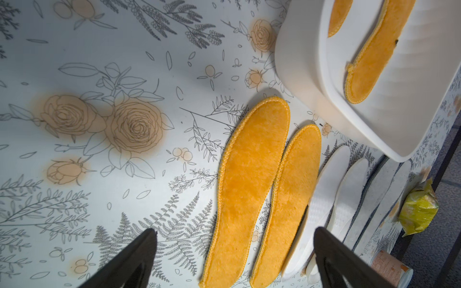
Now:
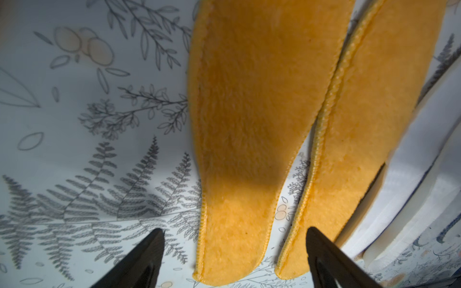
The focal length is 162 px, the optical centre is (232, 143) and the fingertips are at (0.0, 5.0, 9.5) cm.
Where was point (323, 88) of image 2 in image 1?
[275, 169]
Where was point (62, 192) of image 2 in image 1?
[145, 222]
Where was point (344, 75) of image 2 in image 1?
[284, 164]
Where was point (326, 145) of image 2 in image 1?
[278, 195]
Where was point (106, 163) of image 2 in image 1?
[172, 205]
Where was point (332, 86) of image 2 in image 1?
[279, 168]
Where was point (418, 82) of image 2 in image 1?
[316, 166]
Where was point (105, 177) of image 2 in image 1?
[169, 213]
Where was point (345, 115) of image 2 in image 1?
[286, 181]
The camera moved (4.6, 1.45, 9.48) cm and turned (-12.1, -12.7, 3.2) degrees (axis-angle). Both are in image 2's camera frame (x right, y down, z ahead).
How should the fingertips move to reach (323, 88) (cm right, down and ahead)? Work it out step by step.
Match in image 1: (275, 169)
Lens distortion: small, but non-square pixels can throw off triangulation
Depth: about 9.2 cm
Right of the camera: about 5.2 cm
Down from the camera: about -2.9 cm
From the fingertips = (right, down, depth) - fingertips = (5.2, -2.9, 9.2) - (0.0, 5.0, 9.5) = (5.2, -7.9, -0.3) cm
Would closing now pinch that exact spot? no
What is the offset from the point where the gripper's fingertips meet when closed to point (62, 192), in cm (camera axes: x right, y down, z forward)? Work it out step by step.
Match in image 1: (145, 222)
Lens distortion: small
Without the rotation = (145, 222) rotated by (12.1, 12.7, -3.2) degrees = (194, 182)
Parallax in x = 194 - 62 = 132 px
Pixels from centre = 194 - 232 = -38 px
Depth = (focal length * move right - pixels from centre * move ahead) / parallax = (162 * 4.6 - (-38) * 9.48) / 132 = (745.2 - (-360.24)) / 132 = 1105.44 / 132 = 8.4 cm
Right of the camera = (x - centre x) * depth / focal length = (62 - 232) * 8.4 / 162 = -8.8 cm
Down from the camera = (y - centre y) * depth / focal length = (192 - 143) * 8.4 / 162 = 2.5 cm
From the fingertips = (right, down, depth) - fingertips = (-8.8, 2.5, 8.4) - (0.0, 5.0, 9.5) = (-8.8, -2.5, -1.1) cm
Would closing now pinch that exact spot? no
